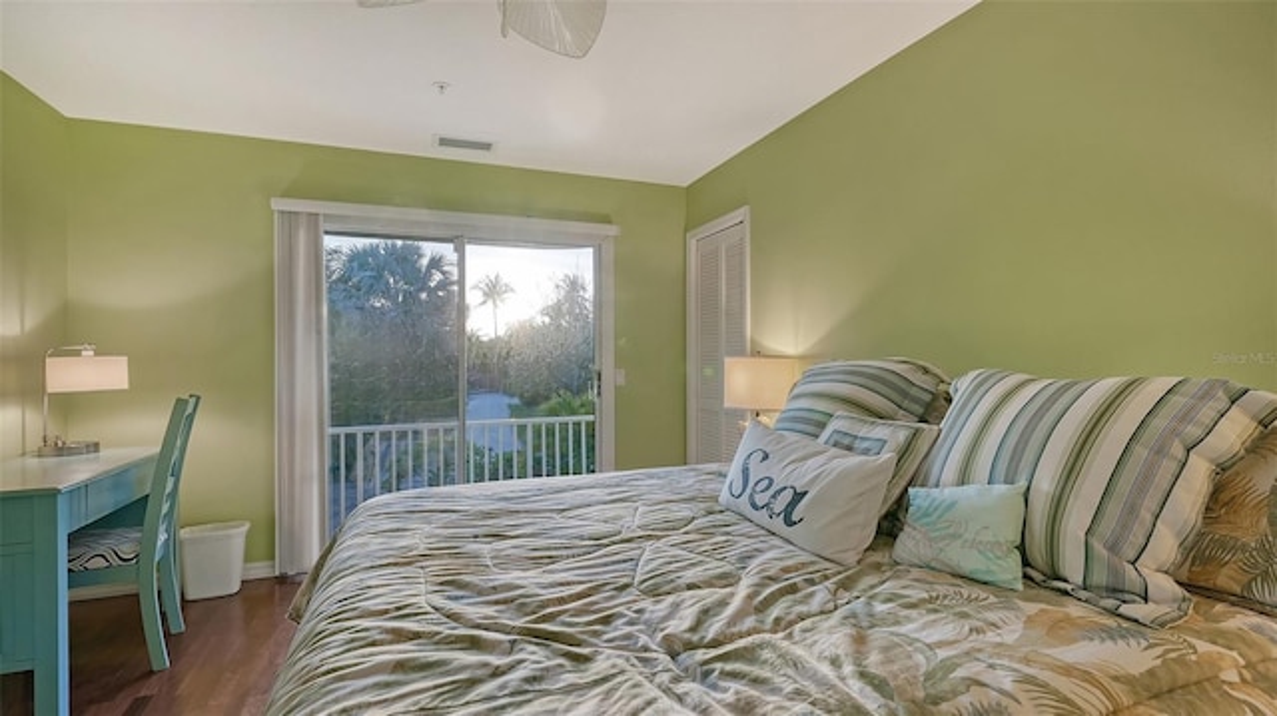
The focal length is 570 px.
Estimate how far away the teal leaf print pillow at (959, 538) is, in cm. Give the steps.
Endpoints: (895, 538), (1022, 538)
True size ≈ 27.2 cm
Apparent size = 1022 - 895 = 127 px
Depth = focal length × true size / apparent size = 570 × 27.2 / 127 = 122.1 cm
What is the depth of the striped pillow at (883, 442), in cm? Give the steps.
Endpoints: (939, 426), (880, 515)
True size ≈ 28.8 cm
Apparent size = √((939 - 880)² + (515 - 426)²) = 107 px
Depth = focal length × true size / apparent size = 570 × 28.8 / 107 = 153.4 cm
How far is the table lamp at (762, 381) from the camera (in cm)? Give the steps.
Endpoints: (723, 374), (801, 374)
True size ≈ 38.2 cm
Apparent size = 801 - 723 = 78 px
Depth = focal length × true size / apparent size = 570 × 38.2 / 78 = 279.2 cm
